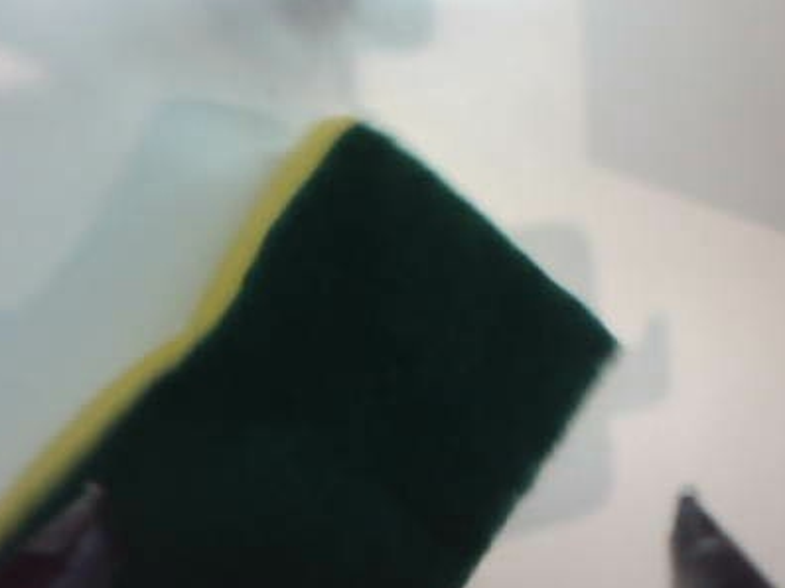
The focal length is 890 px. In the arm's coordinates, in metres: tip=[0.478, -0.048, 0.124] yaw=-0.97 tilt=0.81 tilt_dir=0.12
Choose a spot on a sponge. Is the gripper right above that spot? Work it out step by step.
Sponge: at (344, 385)
Spot straight below the gripper: (237, 447)
Error right in the picture ~ 0.020 m
Error up in the picture ~ 0.011 m
Picture right, in the arm's axes = (cos(yaw), sin(yaw)) = (cos(-0.97), sin(-0.97)) = (0.565, -0.825)
Picture up, in the arm's axes = (-sin(yaw), cos(yaw)) = (0.825, 0.565)
Move = error right * picture right + error up * picture up = 0.020 * (0.565, -0.825) + 0.011 * (0.825, 0.565) = (0.020, -0.010) m
Goal = tip + move = (0.478, -0.048) + (0.020, -0.010) = (0.498, -0.058) m
Length of the move = sqrt(0.020**2 + (-0.010)**2) = 0.022 m
Lined up (within 0.02 m)? 0.022 >= 0.02, so no
